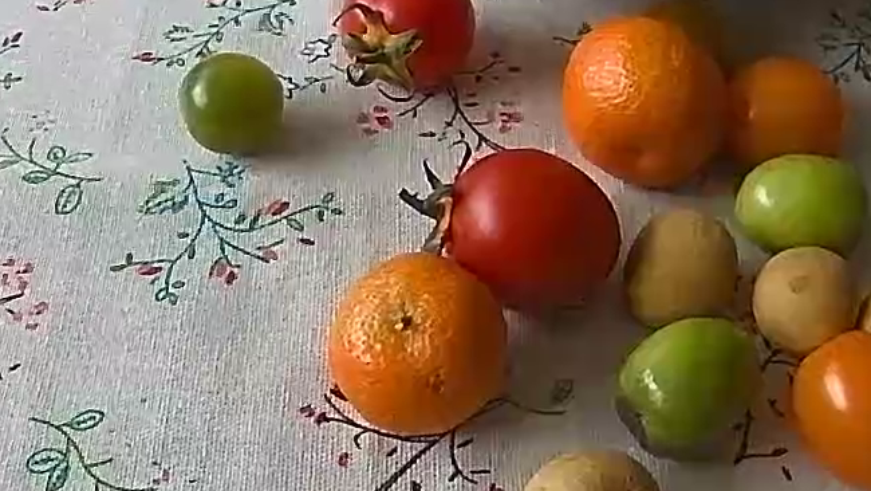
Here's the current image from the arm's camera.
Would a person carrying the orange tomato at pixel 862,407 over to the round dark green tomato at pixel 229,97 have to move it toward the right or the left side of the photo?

left

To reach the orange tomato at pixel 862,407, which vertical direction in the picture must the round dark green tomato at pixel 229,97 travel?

down

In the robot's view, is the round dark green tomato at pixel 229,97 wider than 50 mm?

No

